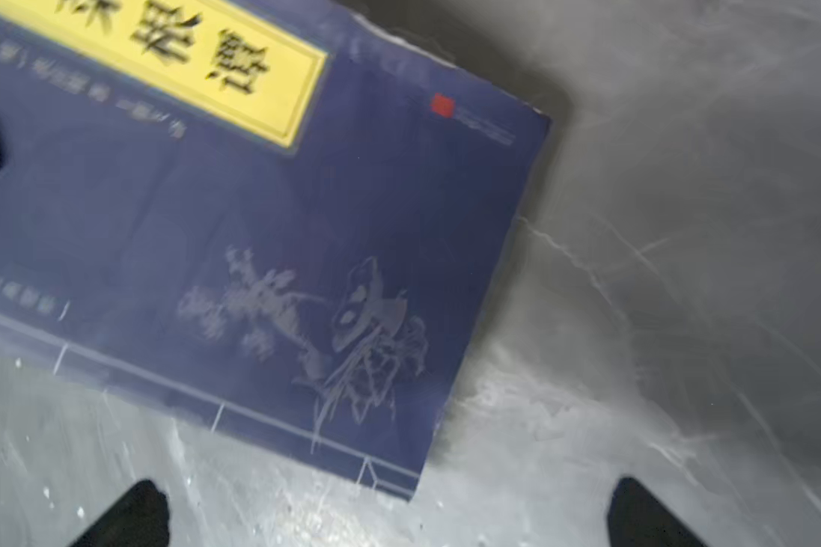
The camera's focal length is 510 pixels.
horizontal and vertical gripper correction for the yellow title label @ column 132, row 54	0.074 m to the left / 0.060 m up.
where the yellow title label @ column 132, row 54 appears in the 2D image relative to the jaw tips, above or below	Above.
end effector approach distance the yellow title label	0.098 m.
